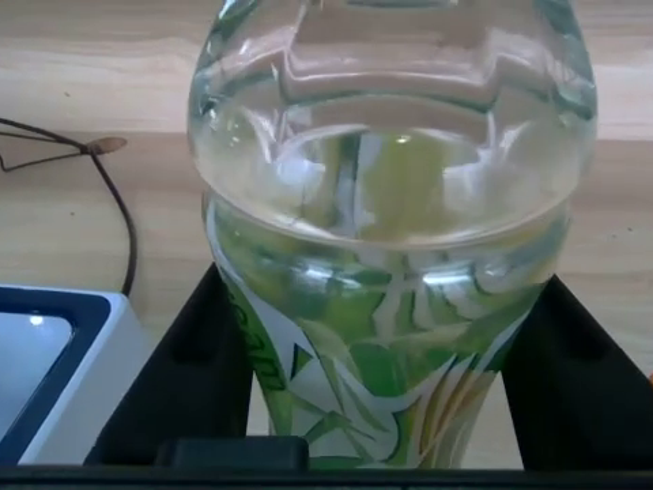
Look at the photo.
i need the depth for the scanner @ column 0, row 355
174 mm
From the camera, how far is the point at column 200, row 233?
344 mm
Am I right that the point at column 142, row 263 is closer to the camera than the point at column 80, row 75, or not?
yes
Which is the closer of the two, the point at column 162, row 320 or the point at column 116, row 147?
the point at column 162, row 320
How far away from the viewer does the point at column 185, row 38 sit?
445 mm
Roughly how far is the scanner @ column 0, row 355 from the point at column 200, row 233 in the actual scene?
180 mm
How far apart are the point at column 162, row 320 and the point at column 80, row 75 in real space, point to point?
357 mm
